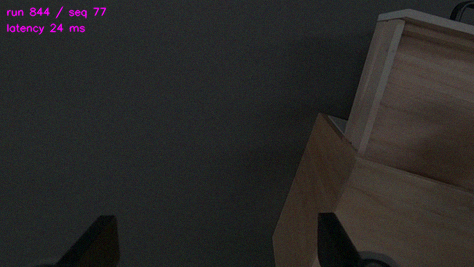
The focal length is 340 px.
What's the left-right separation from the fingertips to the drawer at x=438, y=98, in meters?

My estimate is 0.269 m to the right.

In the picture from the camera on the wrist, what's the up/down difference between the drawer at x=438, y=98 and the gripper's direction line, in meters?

Just 0.047 m up.

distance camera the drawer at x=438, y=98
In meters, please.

0.450 m, roughly.

